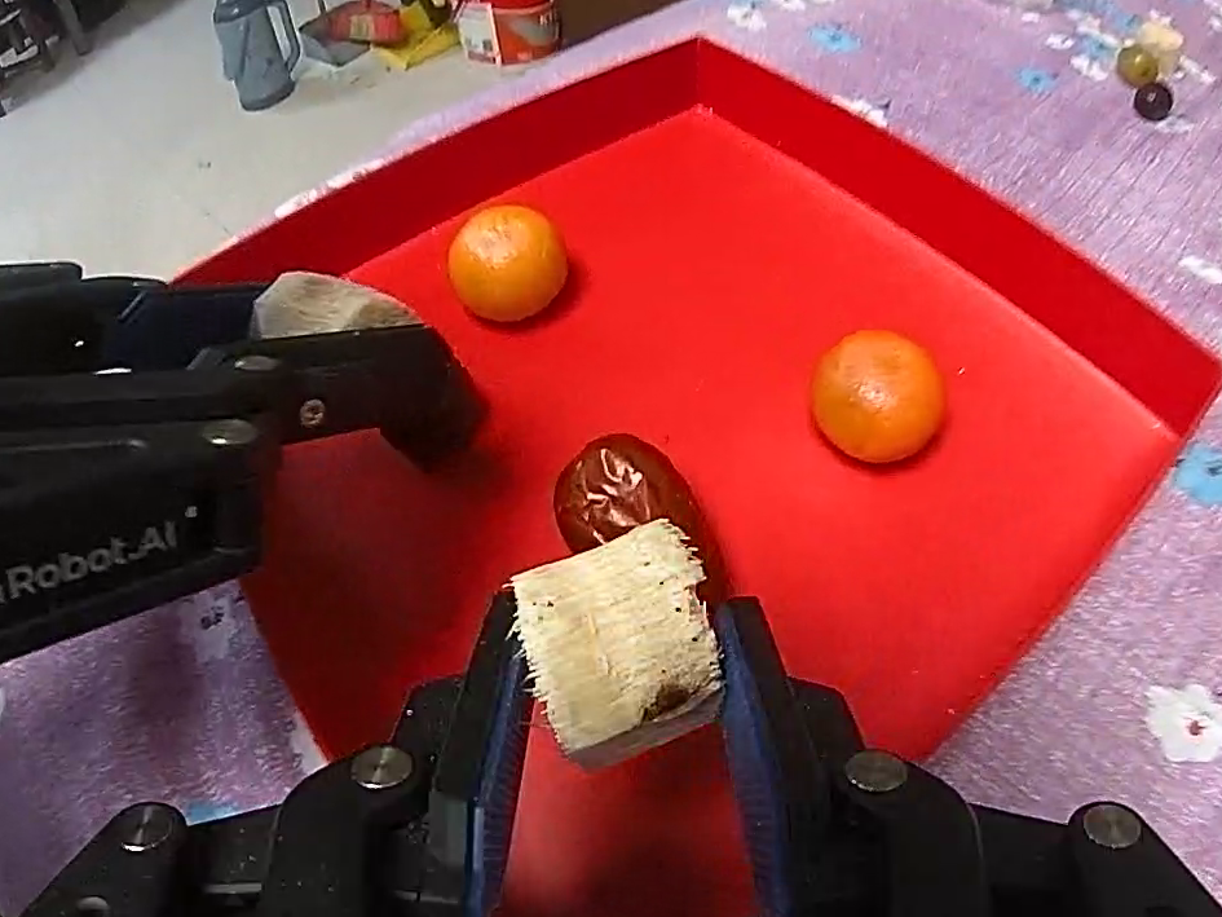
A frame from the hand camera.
If the gripper fingers can only open to 2 centimeters, is the orange at x=876, y=391 too wide to fit between them? (yes/no) yes
To put the red tray at x=740, y=221 at the orange at x=876, y=391, which way in the frame must it move? Answer with up or down. down
